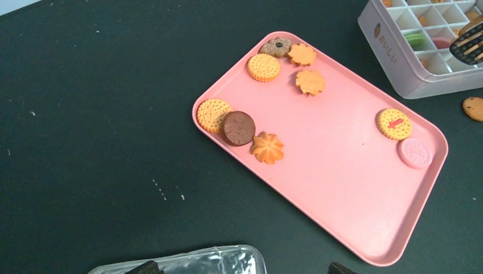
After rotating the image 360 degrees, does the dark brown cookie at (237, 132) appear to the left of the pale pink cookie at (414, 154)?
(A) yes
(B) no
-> A
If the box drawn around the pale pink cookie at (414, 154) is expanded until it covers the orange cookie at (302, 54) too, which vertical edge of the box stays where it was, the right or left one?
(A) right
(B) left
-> A
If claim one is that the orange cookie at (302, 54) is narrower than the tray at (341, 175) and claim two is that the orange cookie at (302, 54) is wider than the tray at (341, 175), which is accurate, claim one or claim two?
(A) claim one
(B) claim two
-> A
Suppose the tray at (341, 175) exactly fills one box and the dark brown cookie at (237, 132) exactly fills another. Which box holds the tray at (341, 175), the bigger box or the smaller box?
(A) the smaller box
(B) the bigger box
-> B
